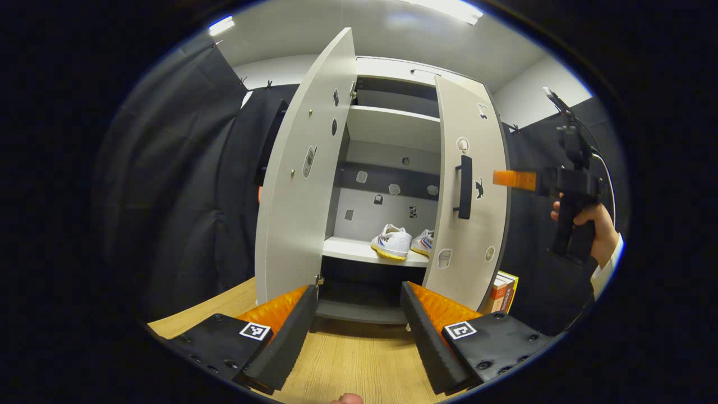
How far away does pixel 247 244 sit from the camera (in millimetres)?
858

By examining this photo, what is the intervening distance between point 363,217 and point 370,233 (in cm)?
7.9

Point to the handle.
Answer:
(464,187)

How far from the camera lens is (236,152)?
0.823m

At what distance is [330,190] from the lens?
0.414 metres

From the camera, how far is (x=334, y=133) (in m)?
0.357

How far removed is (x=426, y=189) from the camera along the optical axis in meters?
0.712

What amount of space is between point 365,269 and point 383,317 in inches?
10.80

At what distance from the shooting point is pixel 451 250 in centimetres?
32.3

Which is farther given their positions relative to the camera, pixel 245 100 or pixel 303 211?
pixel 245 100

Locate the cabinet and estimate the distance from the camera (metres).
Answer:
[393,120], 0.520 metres

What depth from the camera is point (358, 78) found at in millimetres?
493

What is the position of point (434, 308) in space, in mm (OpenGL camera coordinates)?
(51, -79, -93)

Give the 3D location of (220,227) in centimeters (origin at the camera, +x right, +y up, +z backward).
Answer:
(-73.8, -13.6, -75.6)

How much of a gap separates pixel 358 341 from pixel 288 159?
59.5 cm

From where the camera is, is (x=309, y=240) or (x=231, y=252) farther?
(x=231, y=252)

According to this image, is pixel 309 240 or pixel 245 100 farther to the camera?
pixel 245 100

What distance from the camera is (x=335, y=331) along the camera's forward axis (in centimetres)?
44.9

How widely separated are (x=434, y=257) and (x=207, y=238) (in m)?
1.012
